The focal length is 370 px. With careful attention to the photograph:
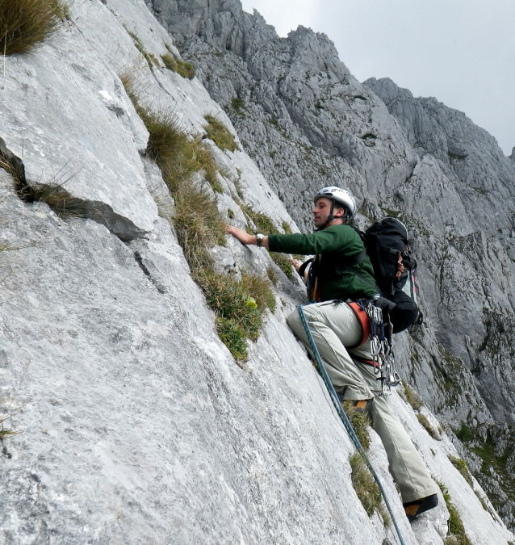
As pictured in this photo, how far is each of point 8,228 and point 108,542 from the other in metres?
2.33

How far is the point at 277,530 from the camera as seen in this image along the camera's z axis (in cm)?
310

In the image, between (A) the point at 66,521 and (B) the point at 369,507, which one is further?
(B) the point at 369,507

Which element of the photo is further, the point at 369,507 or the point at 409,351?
the point at 409,351

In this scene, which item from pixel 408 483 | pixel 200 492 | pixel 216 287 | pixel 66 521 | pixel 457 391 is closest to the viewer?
pixel 66 521

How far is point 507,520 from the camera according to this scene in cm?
4806

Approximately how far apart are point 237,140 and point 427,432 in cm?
1436

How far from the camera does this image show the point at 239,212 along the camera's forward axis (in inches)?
338

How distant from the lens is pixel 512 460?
197 feet

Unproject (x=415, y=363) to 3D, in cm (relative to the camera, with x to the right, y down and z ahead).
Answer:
(2645, 1529, 6212)

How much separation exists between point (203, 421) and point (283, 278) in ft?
18.2

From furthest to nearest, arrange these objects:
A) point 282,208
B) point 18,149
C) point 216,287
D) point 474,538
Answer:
1. point 282,208
2. point 474,538
3. point 216,287
4. point 18,149

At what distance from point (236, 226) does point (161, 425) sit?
5772 millimetres

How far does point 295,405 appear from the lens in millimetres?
4781

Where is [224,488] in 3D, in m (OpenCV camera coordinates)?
(-0.25, 1.63, 2.79)

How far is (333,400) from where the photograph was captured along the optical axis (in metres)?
6.23

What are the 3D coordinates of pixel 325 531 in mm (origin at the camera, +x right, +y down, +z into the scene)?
(680, 2582, 3693)

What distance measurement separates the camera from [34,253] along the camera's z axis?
291 cm

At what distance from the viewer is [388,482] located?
6.18 meters

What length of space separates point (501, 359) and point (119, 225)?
281 feet

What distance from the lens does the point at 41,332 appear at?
2512 millimetres

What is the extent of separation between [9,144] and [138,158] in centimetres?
248

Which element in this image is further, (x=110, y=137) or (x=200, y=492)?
(x=110, y=137)
